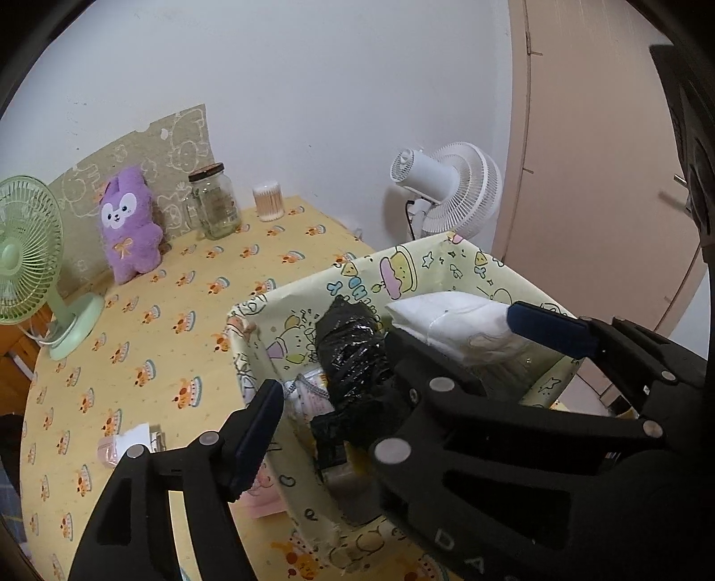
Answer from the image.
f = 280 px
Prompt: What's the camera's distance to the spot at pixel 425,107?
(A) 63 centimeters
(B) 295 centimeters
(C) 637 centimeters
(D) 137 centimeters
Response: A

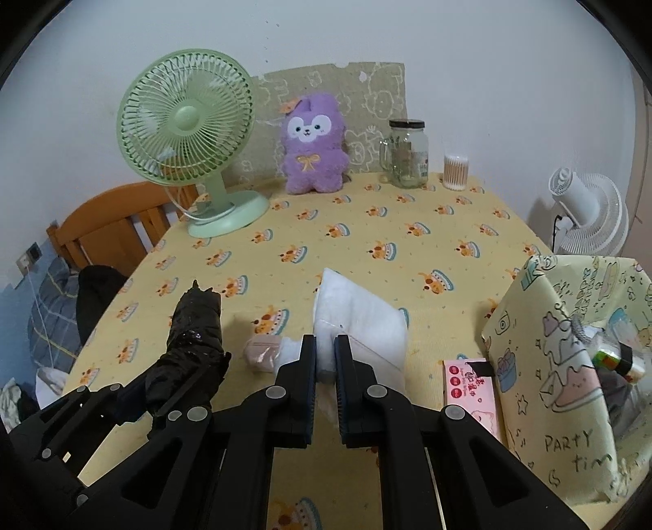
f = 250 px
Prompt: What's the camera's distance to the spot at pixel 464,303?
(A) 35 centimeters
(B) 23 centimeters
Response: B

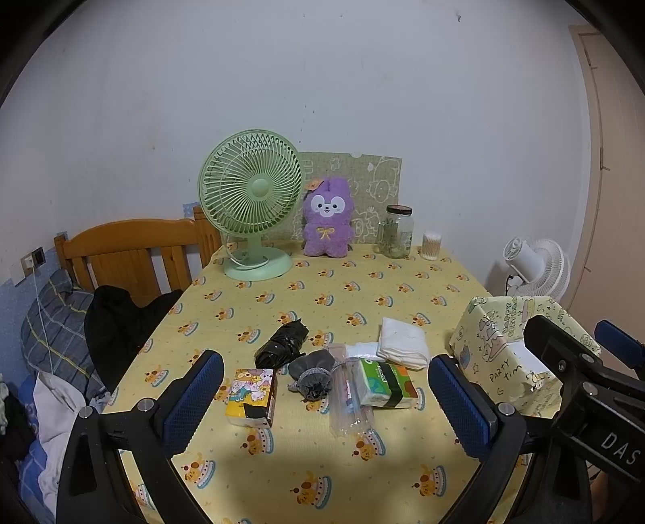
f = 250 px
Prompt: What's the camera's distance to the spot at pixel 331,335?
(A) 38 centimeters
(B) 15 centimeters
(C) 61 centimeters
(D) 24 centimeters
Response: A

